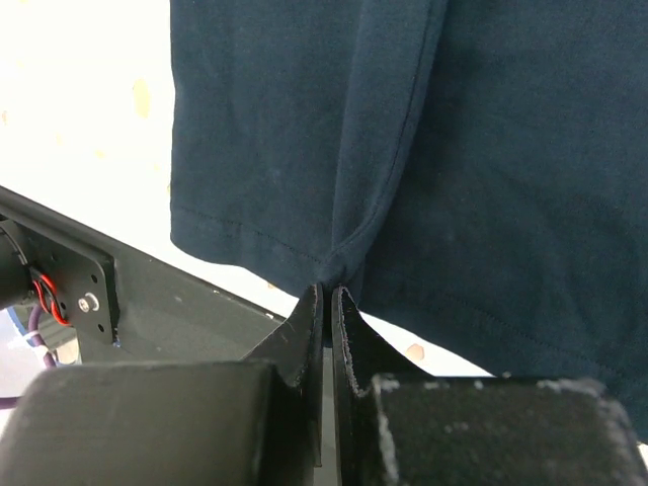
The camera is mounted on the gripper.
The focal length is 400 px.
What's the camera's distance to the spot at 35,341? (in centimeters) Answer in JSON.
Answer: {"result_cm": 34.8}
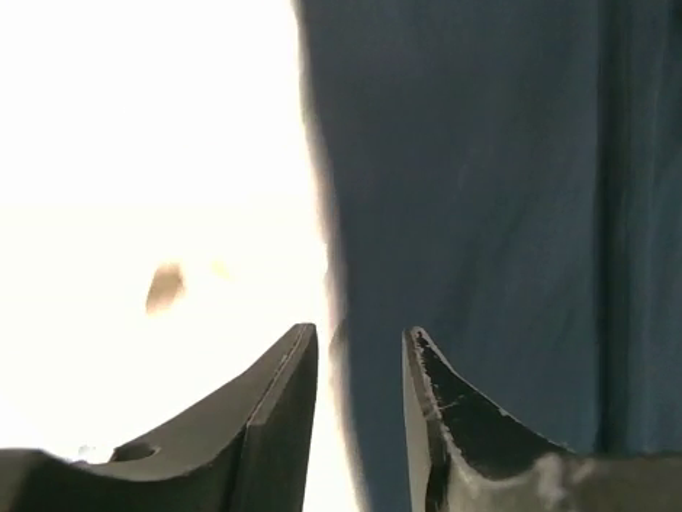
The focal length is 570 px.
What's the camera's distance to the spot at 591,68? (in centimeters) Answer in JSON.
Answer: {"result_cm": 21.1}
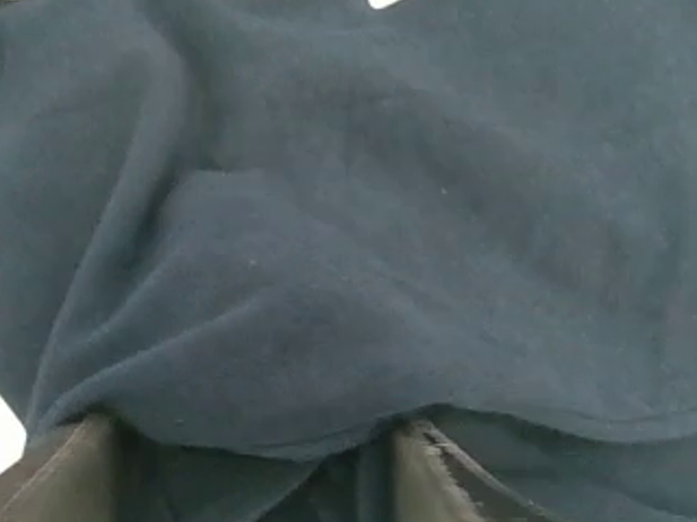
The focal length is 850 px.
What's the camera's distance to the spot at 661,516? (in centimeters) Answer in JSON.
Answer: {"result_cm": 17.8}
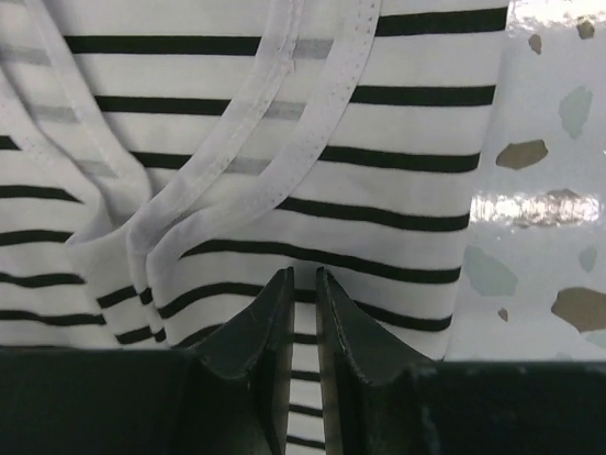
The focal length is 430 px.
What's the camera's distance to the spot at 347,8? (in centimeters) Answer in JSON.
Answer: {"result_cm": 11.8}
